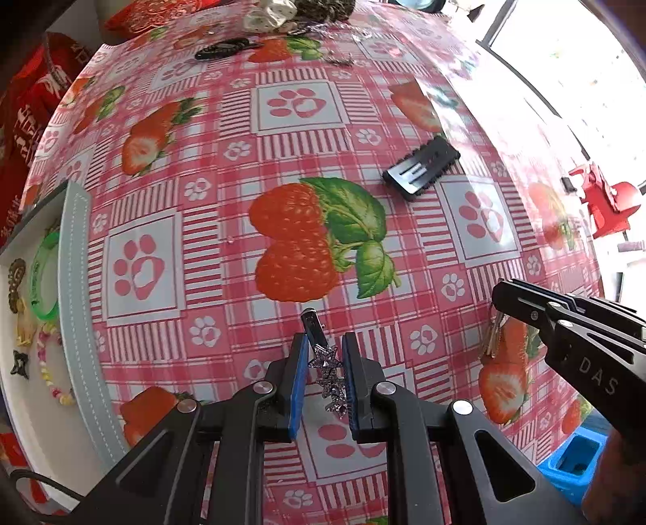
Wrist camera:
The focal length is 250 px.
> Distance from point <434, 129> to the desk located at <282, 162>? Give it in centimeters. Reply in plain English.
It comes to 13.8 centimeters.
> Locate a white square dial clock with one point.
I can't answer that: there isn't a white square dial clock in the photo.
